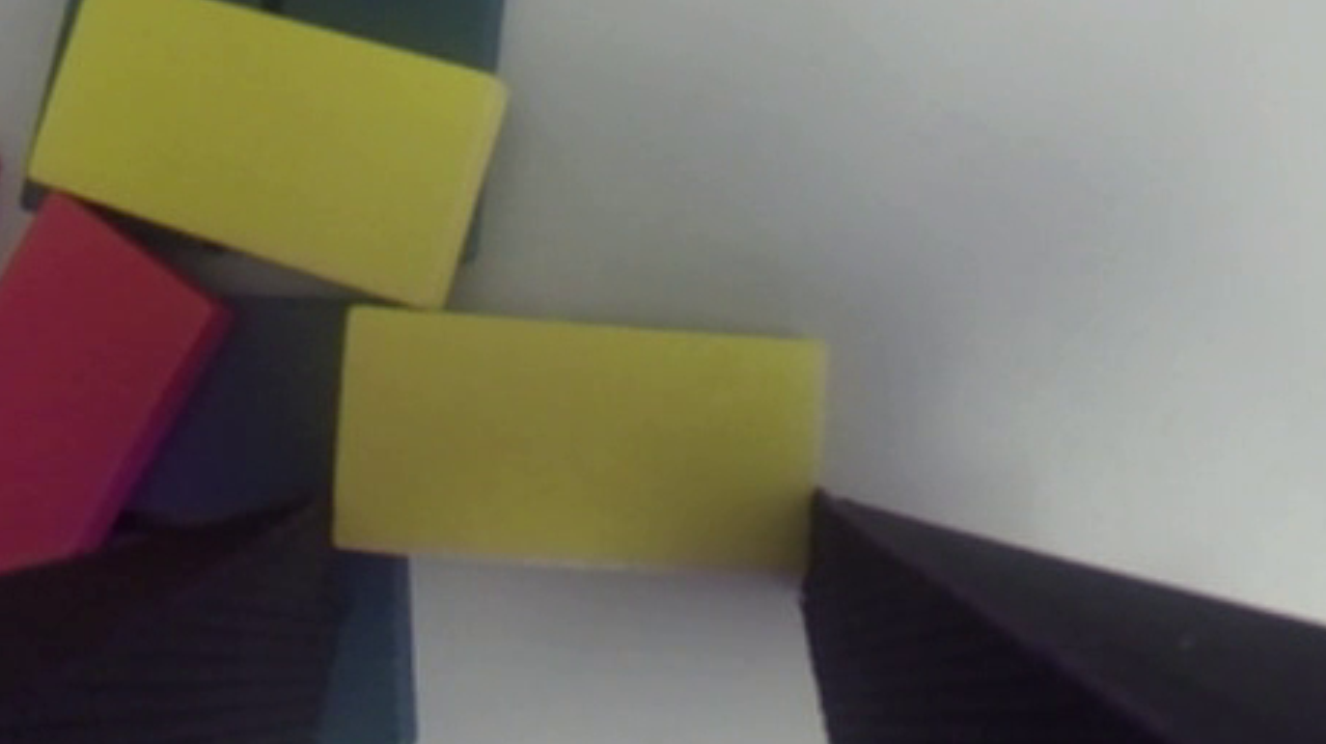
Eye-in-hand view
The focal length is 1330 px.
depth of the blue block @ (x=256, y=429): 117mm
